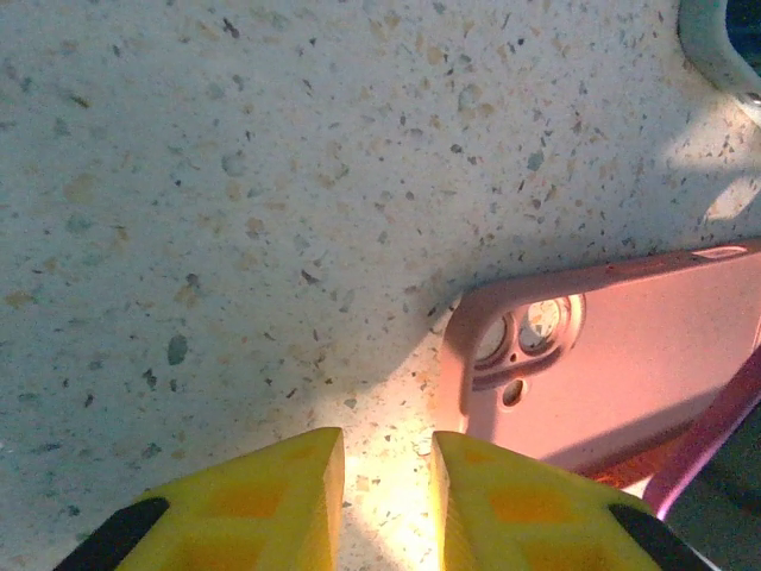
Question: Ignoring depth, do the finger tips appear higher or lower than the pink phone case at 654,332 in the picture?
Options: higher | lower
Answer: lower

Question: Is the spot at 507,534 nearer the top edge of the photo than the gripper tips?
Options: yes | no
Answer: no

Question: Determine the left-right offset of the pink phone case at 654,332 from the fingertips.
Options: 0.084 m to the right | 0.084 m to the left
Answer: 0.084 m to the right

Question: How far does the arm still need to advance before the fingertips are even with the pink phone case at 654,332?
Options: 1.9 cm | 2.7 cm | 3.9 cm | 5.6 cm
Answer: 5.6 cm

